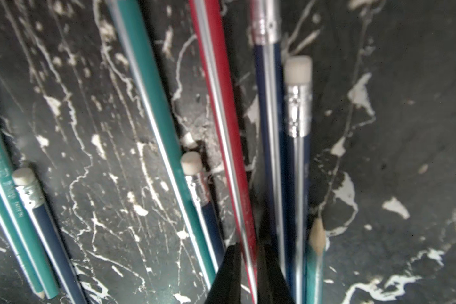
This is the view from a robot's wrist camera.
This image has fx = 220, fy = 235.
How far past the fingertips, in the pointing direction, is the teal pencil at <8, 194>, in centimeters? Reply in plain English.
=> 1.8 cm forward.
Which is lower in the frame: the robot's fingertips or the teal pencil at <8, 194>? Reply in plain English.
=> In the frame, the robot's fingertips appear lower than the teal pencil at <8, 194>.
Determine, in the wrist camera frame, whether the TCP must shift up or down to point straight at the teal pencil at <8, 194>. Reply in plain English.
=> Looks like up.
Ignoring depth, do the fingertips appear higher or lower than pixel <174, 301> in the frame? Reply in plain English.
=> The fingertips are higher in the frame.
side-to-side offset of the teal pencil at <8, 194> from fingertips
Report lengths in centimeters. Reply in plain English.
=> Roughly 11.9 cm left for the teal pencil at <8, 194>.
